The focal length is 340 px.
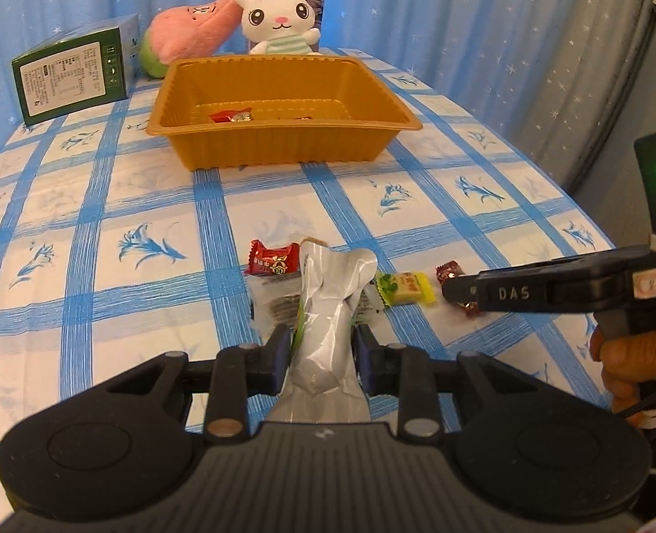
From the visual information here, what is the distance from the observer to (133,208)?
0.278 metres

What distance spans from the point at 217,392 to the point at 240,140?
0.274 meters

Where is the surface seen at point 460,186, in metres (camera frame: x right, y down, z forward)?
(0.158, -0.094, 0.369)

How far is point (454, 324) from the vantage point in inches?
9.59

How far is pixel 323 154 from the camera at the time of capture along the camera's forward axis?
1.131 ft

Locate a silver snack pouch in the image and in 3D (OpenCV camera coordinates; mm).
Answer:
[328,317], at (0, 23, 153)

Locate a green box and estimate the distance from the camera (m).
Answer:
[74,80], 0.357 m

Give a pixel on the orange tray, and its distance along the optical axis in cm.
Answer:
[283,146], 31.9 cm

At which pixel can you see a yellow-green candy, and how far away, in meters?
(405, 287), 0.246 meters

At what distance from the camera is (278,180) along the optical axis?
328mm

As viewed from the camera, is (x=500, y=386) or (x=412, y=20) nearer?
(x=500, y=386)

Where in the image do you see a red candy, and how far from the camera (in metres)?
(272,260), 0.237 metres

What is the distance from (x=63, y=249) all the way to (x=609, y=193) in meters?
1.501

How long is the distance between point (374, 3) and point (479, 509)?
958 mm

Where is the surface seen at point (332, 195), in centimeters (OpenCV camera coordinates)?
(0.5, -7.0, 32.6)

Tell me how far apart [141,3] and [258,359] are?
3.070 feet

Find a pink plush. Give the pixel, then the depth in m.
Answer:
[188,24], 0.440 m

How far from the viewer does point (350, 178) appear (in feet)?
1.139

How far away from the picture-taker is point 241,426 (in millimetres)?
62

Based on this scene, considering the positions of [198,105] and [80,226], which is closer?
[80,226]

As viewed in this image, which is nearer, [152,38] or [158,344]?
[158,344]

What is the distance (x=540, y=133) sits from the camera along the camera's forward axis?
102.9 centimetres

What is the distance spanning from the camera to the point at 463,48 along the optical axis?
725 millimetres
